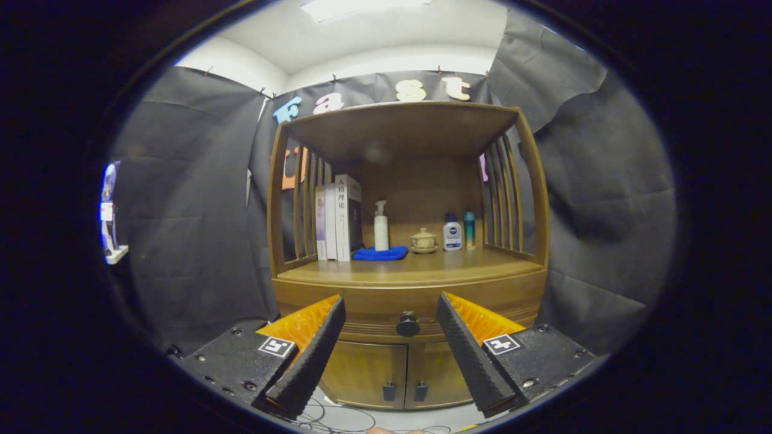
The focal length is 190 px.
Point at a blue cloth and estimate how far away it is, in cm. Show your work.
Location: (395, 254)
Edge pixels: (354, 255), (407, 252)
Apparent span = √((407 - 354)² + (255 - 252)²) = 53 px
Actual span ≈ 14.5 cm
Distance = focal length × actual span / apparent span = 190 × 14.5 / 53 = 52.0 cm
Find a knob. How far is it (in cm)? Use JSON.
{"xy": [408, 327], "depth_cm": 24.0}
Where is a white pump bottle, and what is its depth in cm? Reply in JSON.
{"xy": [382, 222], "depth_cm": 61.5}
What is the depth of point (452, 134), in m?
0.446
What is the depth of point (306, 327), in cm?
8.8
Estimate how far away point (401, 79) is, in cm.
102.1
